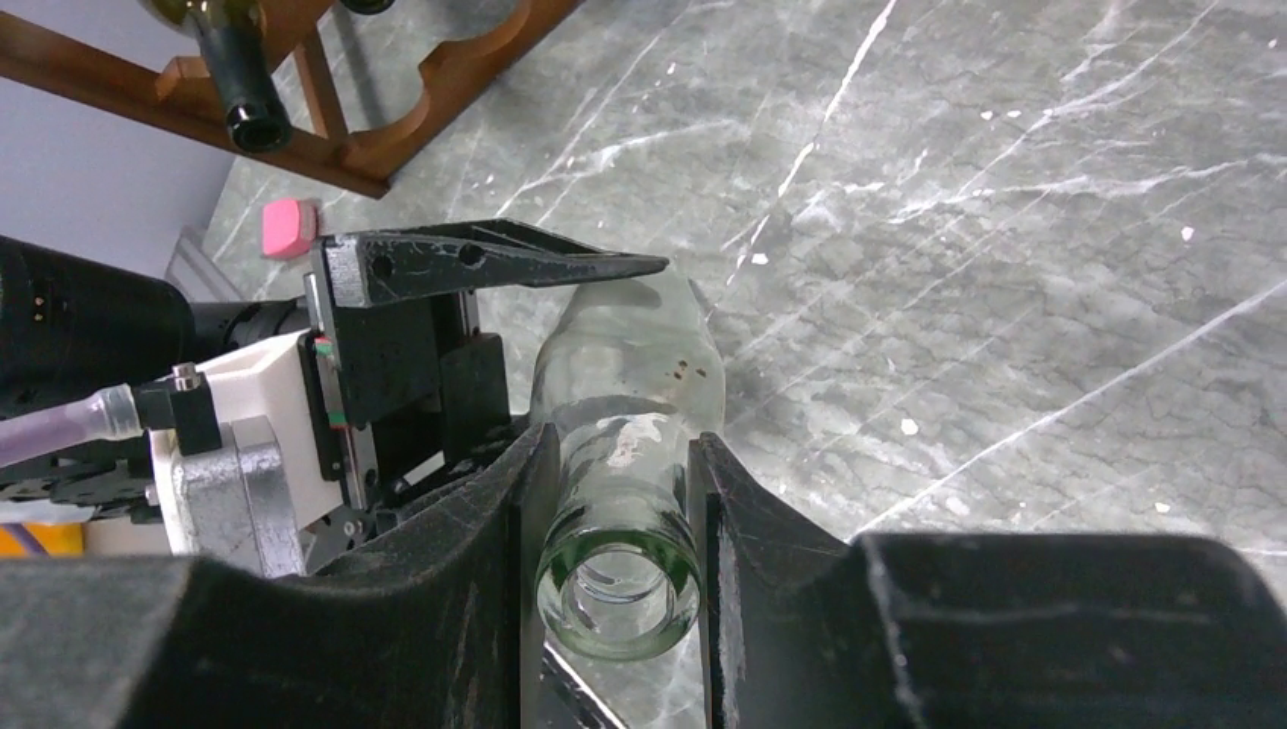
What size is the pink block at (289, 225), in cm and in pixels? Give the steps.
True size ≈ 4.8 cm
Endpoints: (289, 199), (289, 258)
Size in the image = 258 - 199 = 59 px
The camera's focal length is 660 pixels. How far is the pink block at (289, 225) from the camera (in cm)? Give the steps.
Distance from the camera = focal length * true size / size in the image = 660 * 4.8 / 59 = 53.7 cm
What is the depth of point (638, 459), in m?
0.138
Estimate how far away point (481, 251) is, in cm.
22.4
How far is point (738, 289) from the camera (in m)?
0.349
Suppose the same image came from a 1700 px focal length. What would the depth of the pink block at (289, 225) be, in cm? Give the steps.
Distance from the camera = focal length * true size / size in the image = 1700 * 4.8 / 59 = 138.3 cm
